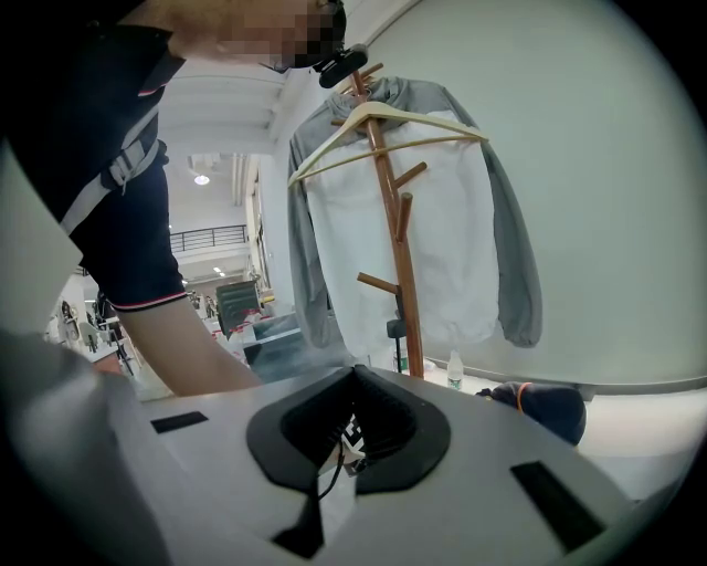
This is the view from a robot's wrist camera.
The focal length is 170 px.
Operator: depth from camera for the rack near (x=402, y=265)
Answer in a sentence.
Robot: The camera is separated from the rack near (x=402, y=265) by 30.8 centimetres.
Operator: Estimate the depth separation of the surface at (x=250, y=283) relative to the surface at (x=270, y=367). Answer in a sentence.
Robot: In this image, the surface at (x=250, y=283) is behind the surface at (x=270, y=367) by roughly 131.7 centimetres.
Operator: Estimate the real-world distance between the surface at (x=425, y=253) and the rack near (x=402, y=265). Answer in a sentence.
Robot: distance from the surface at (x=425, y=253) to the rack near (x=402, y=265) is roughly 6.1 centimetres
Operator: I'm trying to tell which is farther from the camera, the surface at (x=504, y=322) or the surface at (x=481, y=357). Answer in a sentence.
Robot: Out of the surface at (x=504, y=322) and the surface at (x=481, y=357), the one further from the camera is the surface at (x=481, y=357).
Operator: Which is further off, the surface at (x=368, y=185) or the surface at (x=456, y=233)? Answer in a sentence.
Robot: From the camera's viewpoint, the farther of the surface at (x=368, y=185) and the surface at (x=456, y=233) is the surface at (x=368, y=185).
